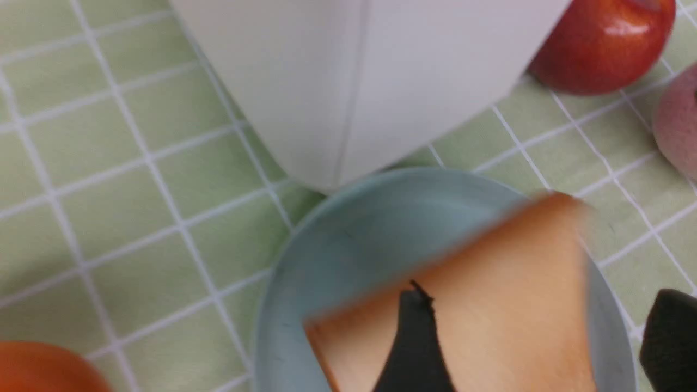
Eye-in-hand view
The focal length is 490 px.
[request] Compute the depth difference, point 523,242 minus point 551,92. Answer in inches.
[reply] Approximately -5.2 inches.
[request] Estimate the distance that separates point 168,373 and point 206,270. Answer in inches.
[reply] Approximately 1.9 inches.
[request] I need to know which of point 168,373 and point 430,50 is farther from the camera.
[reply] Point 168,373.
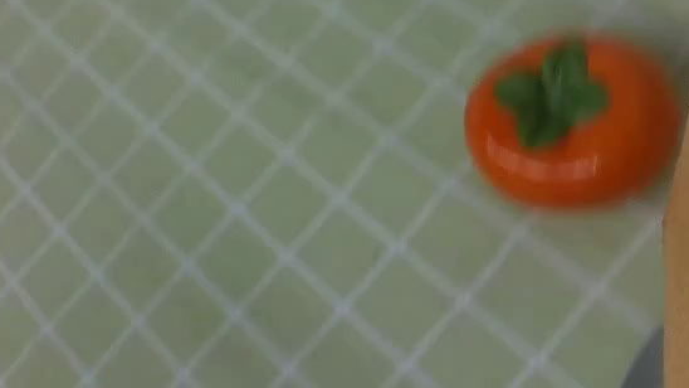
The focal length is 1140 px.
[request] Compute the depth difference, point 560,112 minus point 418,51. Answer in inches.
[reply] Approximately -5.4 inches.
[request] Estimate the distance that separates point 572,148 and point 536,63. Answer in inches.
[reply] Approximately 2.6 inches.
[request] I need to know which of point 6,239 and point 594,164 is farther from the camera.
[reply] Point 6,239.
